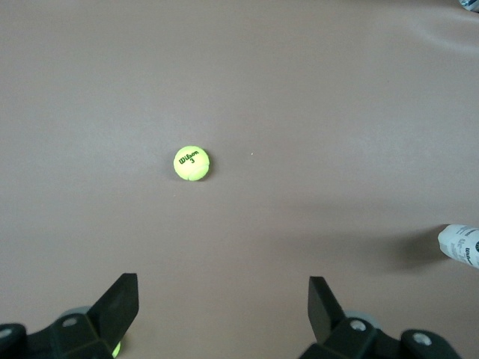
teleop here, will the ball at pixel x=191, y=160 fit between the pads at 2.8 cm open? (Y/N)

N

